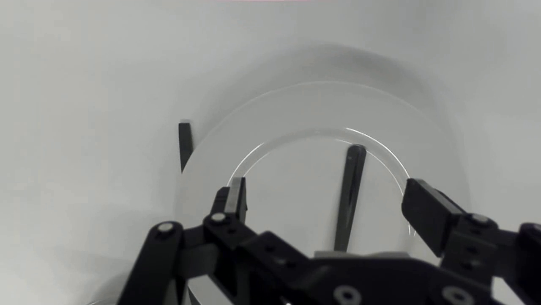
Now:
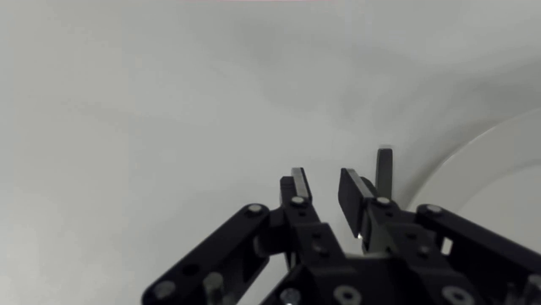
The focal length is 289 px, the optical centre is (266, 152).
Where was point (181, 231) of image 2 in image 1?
[24, 185]
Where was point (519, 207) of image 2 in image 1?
[303, 170]
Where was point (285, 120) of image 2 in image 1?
[99, 93]
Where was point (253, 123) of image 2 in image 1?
[72, 96]
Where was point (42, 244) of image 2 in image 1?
out of view
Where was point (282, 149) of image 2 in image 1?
[99, 118]
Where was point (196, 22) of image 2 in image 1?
[16, 11]
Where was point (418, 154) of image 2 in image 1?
[214, 123]
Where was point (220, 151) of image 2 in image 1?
[48, 119]
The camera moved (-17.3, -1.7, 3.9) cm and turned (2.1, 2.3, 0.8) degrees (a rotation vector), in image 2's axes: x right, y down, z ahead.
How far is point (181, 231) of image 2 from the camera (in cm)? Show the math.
Match in image 1: (24, 185)
Lens distortion: small
Corrected for the turn = (24, 185) rotated by (-2.1, -2.3, -0.8) degrees = (3, 201)
Disparity in x = 3 - 181 = -178 px
Pixels from centre = 3 - 266 = -263 px
Depth = (focal length · move right - pixels from centre · move ahead) / disparity = (289 · (-17.3) - (-263) · 3.9) / (-178) = (-4999.7 - (-1025.7)) / (-178) = -3974 / (-178) = 22.3 cm
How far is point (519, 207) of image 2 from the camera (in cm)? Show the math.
Match in image 1: (303, 170)
Lens distortion: small
Corrected for the turn = (303, 170) rotated by (-2.1, -2.3, -0.8) degrees = (292, 180)
Disparity in x = 292 - 519 = -227 px
Pixels from centre = 292 - 266 = 26 px
Depth = (focal length · move right - pixels from centre · move ahead) / disparity = (289 · (-17.3) - 26 · 3.9) / (-227) = (-4999.7 - 101.4) / (-227) = -5101.1 / (-227) = 22.5 cm
